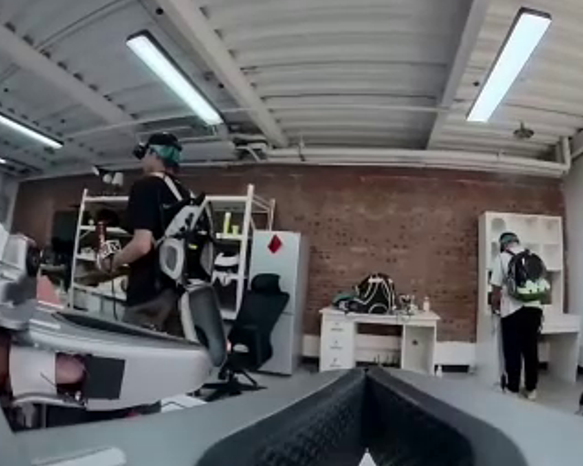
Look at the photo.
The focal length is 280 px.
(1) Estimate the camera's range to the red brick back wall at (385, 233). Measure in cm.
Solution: 313.1 cm
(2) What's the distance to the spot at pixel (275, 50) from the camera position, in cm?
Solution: 207.2 cm
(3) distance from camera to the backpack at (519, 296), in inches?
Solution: 65.8 in
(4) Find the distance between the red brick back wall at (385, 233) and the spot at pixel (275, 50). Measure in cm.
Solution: 224.3 cm
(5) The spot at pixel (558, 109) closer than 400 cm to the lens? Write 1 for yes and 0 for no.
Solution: 1
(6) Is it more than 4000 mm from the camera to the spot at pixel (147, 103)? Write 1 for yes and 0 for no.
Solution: 0
